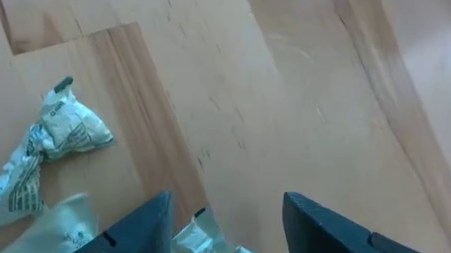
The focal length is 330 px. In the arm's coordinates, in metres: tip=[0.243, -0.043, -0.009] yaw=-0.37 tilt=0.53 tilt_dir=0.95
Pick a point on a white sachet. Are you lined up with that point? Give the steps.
White sachet: at (69, 130)
Spot straight below the gripper: (231, 209)
Offset right in the picture ≈ -0.052 m
Offset up in the picture ≈ 0.023 m
Picture right, in the arm's axes = (cos(yaw), sin(yaw)) = (cos(-0.37), sin(-0.37)) = (0.932, -0.362)
Picture up, in the arm's axes = (-sin(yaw), cos(yaw)) = (0.362, 0.932)
Move = offset right × picture right + offset up × picture up = -0.052 × (0.932, -0.362) + 0.023 × (0.362, 0.932) = (-0.040, 0.040) m
Target = tip + move = (0.243, -0.043) + (-0.040, 0.040) = (0.203, -0.003) m
Distance to move = √((-0.040)² + 0.040²) = 0.057 m
Lined up (within 0.02 m)? 0.057 ≥ 0.02, so no
